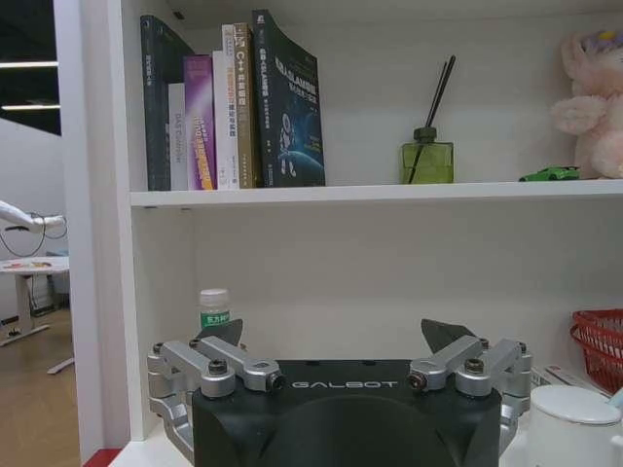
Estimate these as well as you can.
From the viewpoint of this photo, the spot at pixel column 553, row 294 is 0.72 m away.
The scene depth at the spot at pixel column 16, row 125 is 3.48 m.
The photo places the spot at pixel column 388, row 183 at a depth of 0.72 m.
